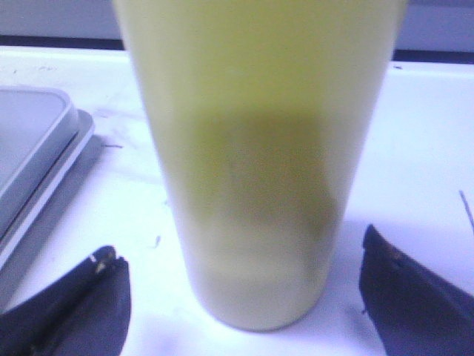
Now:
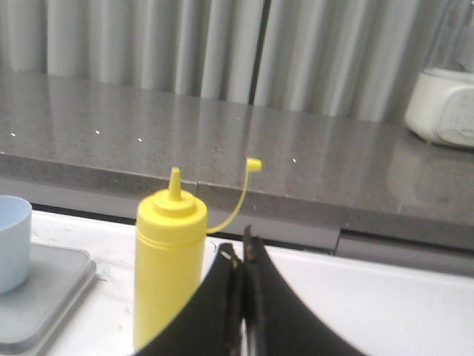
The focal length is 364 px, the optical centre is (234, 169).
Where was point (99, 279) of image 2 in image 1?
[108, 146]
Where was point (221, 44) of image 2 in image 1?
out of view
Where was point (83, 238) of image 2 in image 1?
[75, 79]
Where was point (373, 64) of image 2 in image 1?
out of view
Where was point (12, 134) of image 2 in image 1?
out of view
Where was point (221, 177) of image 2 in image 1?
out of view
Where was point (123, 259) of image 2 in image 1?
hidden
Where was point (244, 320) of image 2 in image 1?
on the gripper
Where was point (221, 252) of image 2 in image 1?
on the gripper
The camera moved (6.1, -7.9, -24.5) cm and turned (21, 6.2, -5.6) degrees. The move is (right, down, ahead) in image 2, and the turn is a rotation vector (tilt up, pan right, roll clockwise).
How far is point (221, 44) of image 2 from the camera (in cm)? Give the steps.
In image 1: out of view, so can't triangulate
Depth ≈ 107.2 cm
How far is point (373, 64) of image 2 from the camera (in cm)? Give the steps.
In image 1: out of view, so can't triangulate
Depth ≈ 105.8 cm
